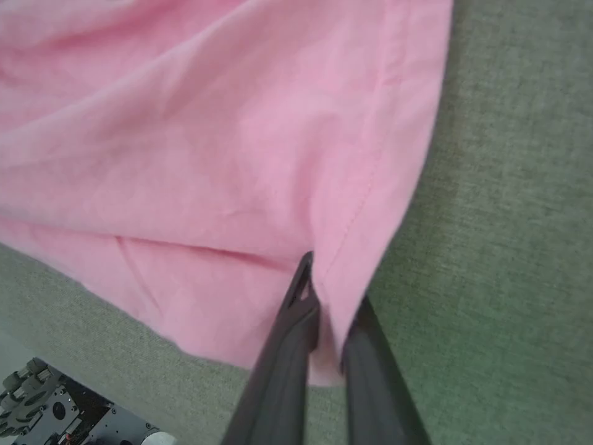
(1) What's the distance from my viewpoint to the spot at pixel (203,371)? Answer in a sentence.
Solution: The spot at pixel (203,371) sits about 0.130 m away.
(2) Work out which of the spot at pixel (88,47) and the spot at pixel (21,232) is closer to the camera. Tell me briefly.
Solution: the spot at pixel (88,47)
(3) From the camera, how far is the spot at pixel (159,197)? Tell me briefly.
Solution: About 0.117 m from the camera.
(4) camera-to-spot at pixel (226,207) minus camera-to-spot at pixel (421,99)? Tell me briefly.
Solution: 0.023 m, approximately.
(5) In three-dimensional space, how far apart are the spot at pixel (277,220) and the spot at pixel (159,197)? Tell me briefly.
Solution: Straight line: 0.047 m.
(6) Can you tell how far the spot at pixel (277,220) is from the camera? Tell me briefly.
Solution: 0.104 m.
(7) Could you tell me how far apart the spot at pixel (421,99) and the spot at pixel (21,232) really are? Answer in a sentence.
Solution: I get 0.177 m.
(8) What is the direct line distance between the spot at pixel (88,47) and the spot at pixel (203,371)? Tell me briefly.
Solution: Just about 0.139 m.
